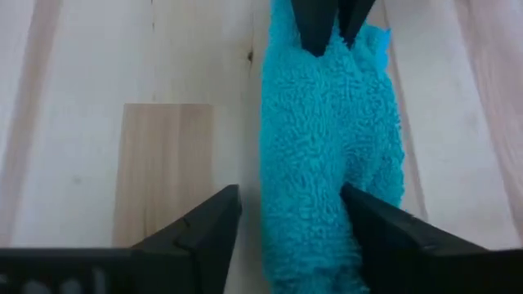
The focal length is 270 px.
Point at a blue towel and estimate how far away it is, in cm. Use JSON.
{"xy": [331, 141], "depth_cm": 9.7}
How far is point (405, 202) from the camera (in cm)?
10.9
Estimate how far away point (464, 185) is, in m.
0.114
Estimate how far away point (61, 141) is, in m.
0.100
